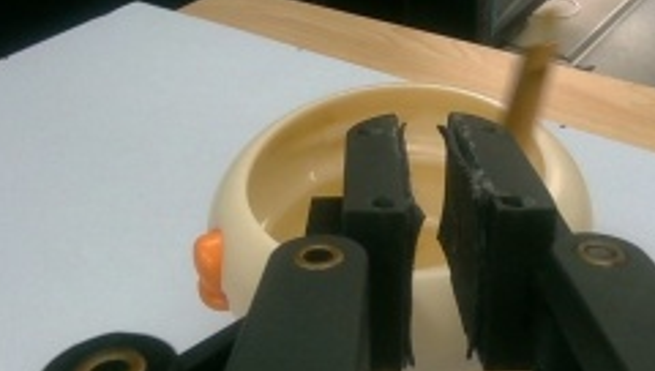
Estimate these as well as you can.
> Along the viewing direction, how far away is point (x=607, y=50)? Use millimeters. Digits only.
1759
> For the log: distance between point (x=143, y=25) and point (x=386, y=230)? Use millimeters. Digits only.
471
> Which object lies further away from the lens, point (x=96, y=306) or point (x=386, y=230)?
point (x=96, y=306)
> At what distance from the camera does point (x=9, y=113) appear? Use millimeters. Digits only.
413
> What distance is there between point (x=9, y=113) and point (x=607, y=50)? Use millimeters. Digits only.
1762
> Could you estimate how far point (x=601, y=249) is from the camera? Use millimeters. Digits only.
75
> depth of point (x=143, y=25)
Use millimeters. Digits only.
504
